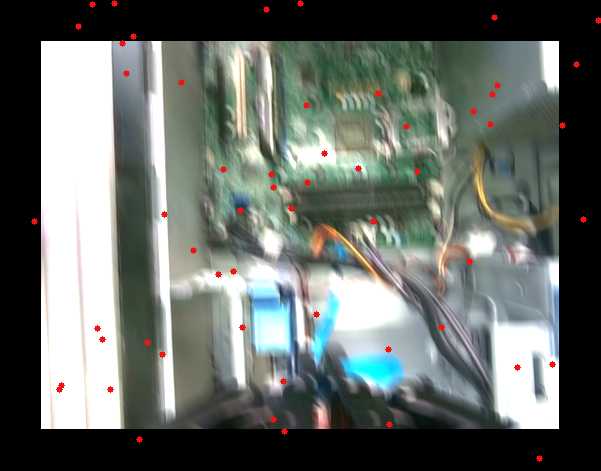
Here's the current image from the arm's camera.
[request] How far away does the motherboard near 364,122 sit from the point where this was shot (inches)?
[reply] Relative to the camera, the motherboard near 364,122 sits at a depth of 13.2 inches.
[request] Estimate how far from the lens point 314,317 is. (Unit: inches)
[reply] The estimated depth of point 314,317 from the camera is 13.6 inches.
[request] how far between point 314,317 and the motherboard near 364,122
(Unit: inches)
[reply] distance from point 314,317 to the motherboard near 364,122 is roughly 8.4 inches
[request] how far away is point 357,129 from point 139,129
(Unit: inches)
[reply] The distance from point 139,129 to point 357,129 is 8.8 inches.
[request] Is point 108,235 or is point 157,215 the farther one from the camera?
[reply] Of point 108,235 and point 157,215, the camera is farther from point 108,235.
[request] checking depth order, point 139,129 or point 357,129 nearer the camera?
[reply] When point 139,129 and point 357,129 are compared by distance to the camera, the closer is point 139,129.
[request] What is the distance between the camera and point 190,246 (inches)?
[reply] Point 190,246 appears at a camera distance of 11.3 inches.
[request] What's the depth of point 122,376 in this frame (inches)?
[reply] The camera is separated from point 122,376 by 7.1 inches.
